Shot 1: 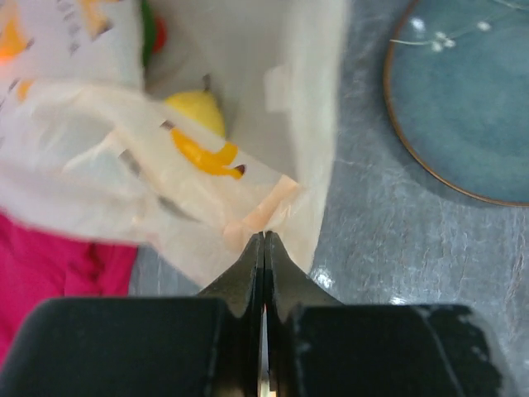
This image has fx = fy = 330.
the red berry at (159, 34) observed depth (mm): 341
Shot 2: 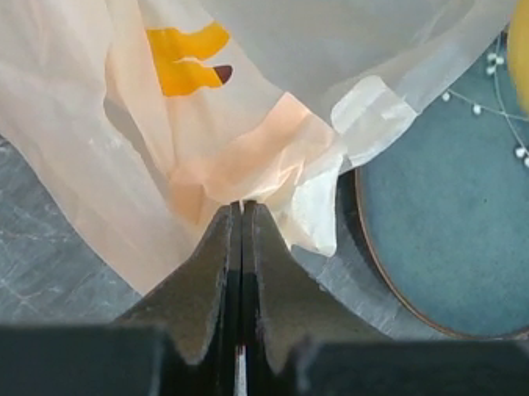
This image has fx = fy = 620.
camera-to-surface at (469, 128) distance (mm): 435
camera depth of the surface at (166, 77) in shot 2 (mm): 170
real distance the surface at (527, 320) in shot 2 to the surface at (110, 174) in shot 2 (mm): 356
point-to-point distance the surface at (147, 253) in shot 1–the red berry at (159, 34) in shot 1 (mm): 234
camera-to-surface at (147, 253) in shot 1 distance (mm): 351
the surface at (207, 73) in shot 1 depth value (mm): 333
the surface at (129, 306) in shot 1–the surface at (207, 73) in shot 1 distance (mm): 335
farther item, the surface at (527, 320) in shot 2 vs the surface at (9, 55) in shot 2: surface at (527, 320) in shot 2
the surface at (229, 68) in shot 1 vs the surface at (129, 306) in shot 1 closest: surface at (129, 306) in shot 1
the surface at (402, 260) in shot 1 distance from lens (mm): 294
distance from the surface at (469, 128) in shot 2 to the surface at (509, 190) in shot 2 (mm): 55
